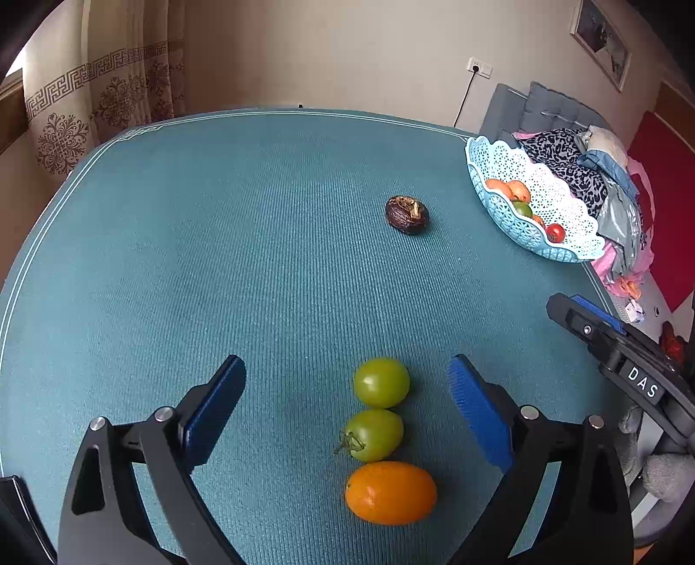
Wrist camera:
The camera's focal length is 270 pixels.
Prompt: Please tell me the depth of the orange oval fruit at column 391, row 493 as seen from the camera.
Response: 3.5 in.

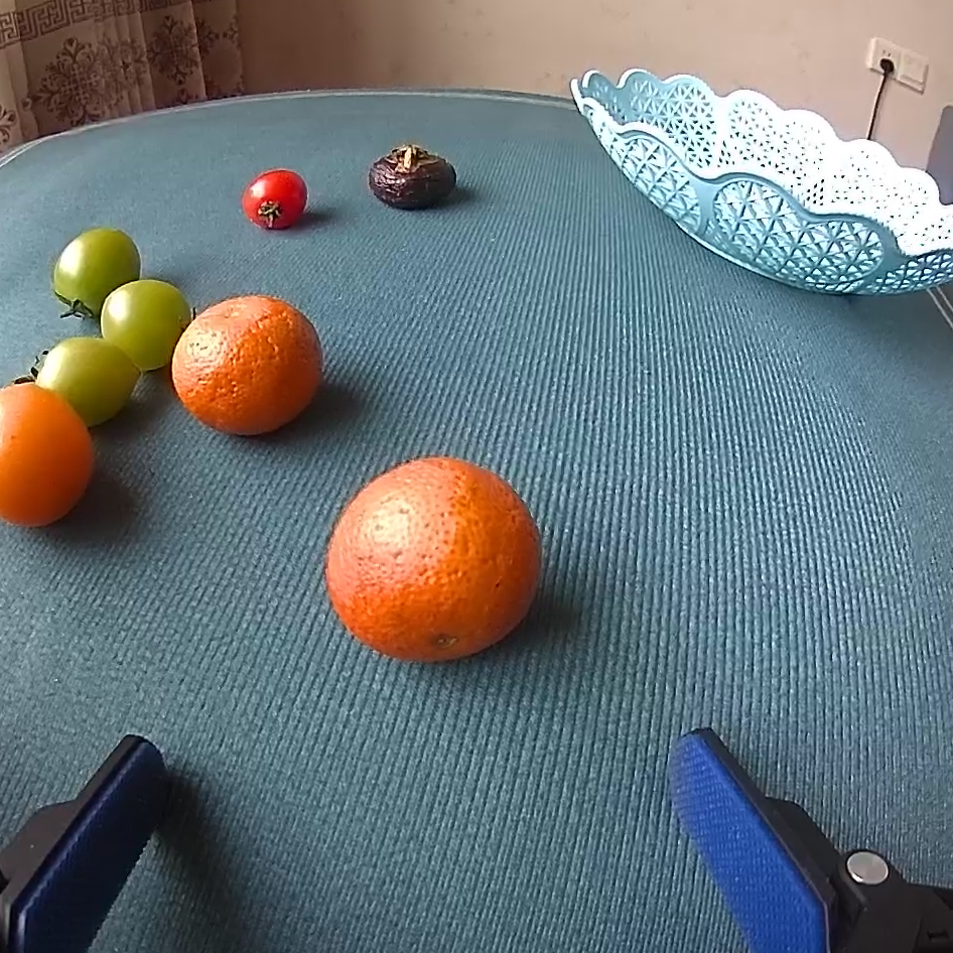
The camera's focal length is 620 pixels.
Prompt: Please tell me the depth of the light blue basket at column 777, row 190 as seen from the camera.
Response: 6.0 in.

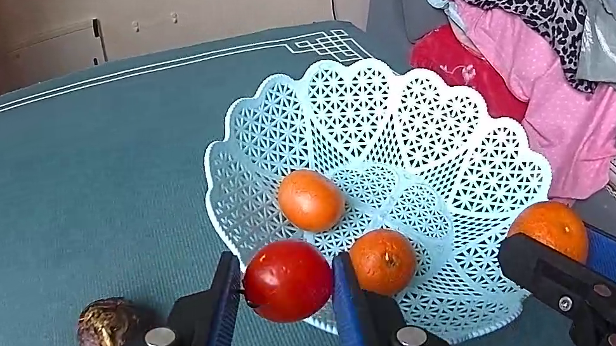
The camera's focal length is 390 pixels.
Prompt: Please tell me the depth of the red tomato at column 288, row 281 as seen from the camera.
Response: 4.4 in.

